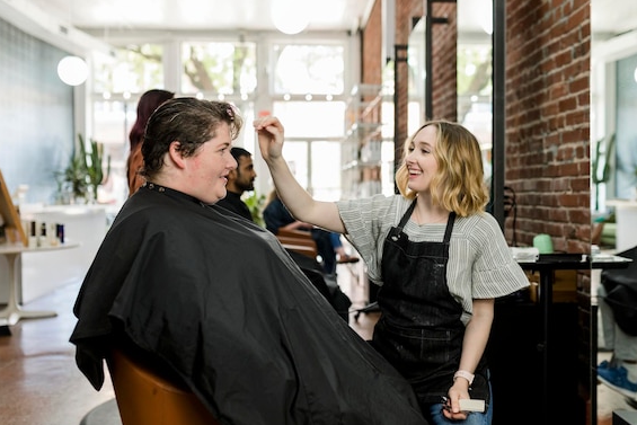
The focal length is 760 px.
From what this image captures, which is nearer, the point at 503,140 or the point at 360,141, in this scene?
the point at 503,140

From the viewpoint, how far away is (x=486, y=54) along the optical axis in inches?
149

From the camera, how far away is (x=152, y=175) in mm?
1662

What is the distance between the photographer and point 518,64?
154 inches

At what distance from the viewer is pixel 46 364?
4.77m

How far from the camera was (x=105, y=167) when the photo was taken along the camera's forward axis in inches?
507

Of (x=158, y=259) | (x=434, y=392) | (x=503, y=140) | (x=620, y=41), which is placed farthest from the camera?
(x=503, y=140)

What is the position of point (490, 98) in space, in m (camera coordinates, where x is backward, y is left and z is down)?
(-3.68, -0.84, -0.55)

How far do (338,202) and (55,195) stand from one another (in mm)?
10241

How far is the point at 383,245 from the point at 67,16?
10.5 m

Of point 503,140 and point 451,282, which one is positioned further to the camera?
point 503,140

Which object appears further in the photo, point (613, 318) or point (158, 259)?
point (613, 318)

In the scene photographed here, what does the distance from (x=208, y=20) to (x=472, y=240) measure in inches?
419

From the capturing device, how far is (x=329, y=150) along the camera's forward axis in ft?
42.1

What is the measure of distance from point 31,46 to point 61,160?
1859mm

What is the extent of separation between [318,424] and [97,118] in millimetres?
12197

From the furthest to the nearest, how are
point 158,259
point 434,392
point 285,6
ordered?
point 285,6, point 434,392, point 158,259

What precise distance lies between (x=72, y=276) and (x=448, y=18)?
223 inches

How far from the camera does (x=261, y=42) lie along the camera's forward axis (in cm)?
1262

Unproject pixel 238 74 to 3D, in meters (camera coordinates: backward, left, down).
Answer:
(-12.80, 1.34, -2.31)

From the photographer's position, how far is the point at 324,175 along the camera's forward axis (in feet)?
41.9

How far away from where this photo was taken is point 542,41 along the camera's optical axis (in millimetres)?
3451

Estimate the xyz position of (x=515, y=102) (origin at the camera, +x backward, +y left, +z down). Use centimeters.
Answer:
(-396, -103, -58)
